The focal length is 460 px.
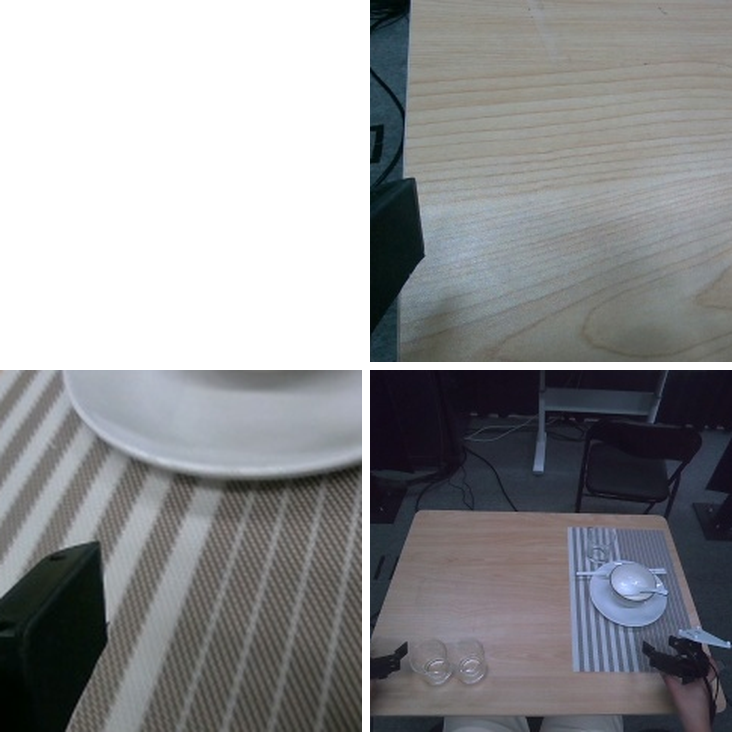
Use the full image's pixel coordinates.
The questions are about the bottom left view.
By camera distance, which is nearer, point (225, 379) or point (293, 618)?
point (293, 618)

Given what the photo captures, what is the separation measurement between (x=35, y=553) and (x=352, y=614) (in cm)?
12.2

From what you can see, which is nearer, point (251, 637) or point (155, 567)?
point (251, 637)

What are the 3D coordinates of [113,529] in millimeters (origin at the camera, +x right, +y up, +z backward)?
(-26, 8, -183)

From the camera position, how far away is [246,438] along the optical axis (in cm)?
18.7

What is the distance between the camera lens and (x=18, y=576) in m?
0.183

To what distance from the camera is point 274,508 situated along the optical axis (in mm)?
168

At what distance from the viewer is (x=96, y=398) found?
205 mm

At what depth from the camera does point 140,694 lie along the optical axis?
14.4 centimetres

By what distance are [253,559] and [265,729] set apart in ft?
0.186

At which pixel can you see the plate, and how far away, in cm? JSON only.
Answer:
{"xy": [299, 402], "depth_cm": 19.2}

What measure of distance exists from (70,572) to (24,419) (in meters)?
0.174

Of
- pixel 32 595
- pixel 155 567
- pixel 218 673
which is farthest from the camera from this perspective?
pixel 155 567

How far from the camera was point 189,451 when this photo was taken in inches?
7.06

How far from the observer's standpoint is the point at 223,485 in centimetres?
18.0

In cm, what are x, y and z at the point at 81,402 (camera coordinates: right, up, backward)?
(-4.2, 6.3, -20.1)

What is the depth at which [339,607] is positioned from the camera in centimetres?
14.2

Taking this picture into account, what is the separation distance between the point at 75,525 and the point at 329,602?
10.4 cm
